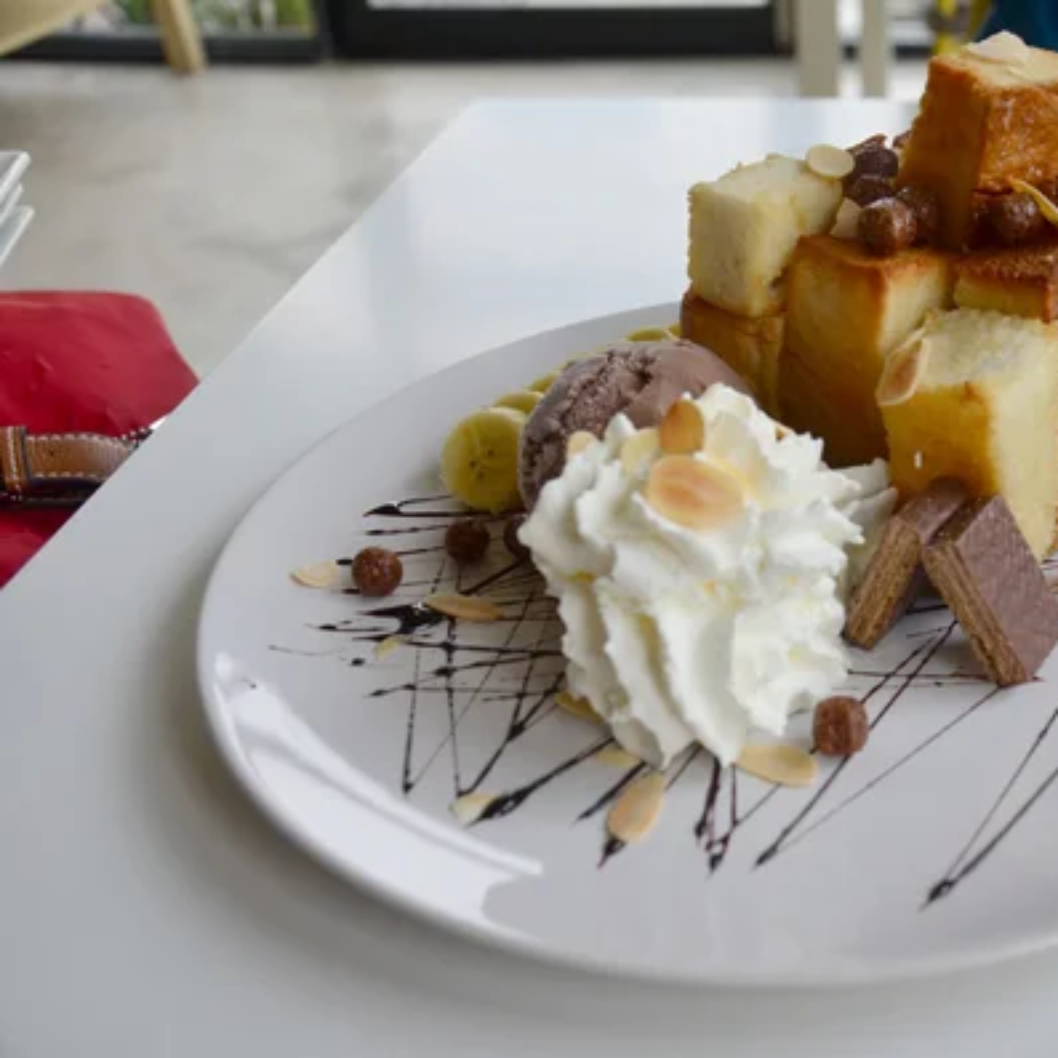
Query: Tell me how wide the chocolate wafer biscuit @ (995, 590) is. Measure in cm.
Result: I'd estimate 2.3 centimetres.
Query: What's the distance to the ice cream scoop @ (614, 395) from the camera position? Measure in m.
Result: Its depth is about 0.591 metres.
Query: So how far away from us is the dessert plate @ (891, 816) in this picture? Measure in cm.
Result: Roughly 50.4 centimetres from the viewpoint.
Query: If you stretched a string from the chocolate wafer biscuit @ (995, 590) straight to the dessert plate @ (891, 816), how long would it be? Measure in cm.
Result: roughly 6.7 centimetres
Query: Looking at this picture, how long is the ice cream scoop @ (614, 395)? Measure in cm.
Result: Roughly 5.3 centimetres at its longest.
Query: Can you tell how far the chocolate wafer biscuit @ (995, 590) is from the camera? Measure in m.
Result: About 0.543 metres from the camera.
